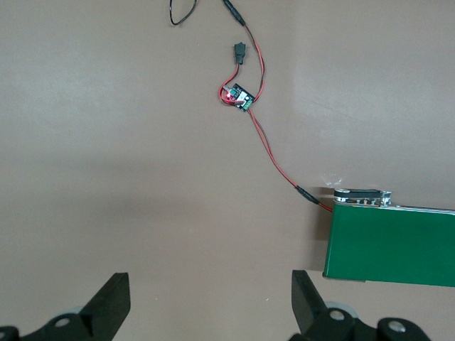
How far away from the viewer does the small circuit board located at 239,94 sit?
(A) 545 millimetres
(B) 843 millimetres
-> (A) 545 millimetres
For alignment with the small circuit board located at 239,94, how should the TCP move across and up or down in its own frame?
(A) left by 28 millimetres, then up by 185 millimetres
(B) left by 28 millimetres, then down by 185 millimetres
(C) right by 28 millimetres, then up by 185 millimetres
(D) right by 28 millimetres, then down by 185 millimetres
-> (C) right by 28 millimetres, then up by 185 millimetres
